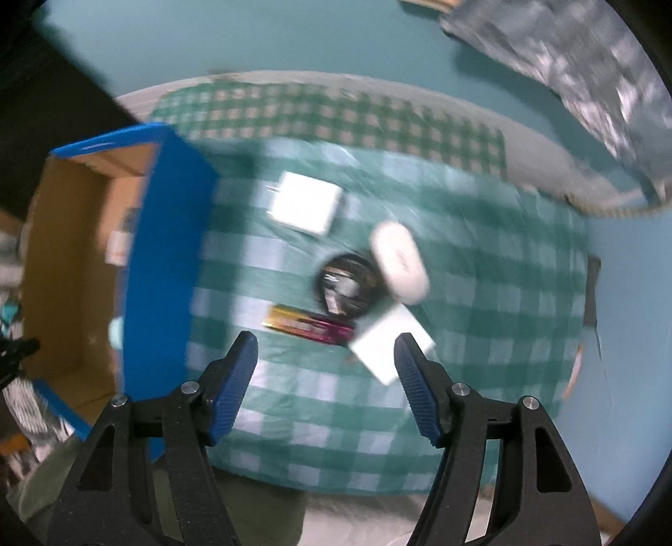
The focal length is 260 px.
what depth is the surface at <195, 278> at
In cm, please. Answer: 24.5 centimetres
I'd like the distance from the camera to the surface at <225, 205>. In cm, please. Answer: 25.1 centimetres
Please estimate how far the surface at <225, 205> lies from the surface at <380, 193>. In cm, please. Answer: 16.0 centimetres
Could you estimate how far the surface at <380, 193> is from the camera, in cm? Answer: 24.6 centimetres
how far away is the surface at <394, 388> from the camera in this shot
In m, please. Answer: 0.233 metres
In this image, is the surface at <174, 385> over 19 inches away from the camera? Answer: nope
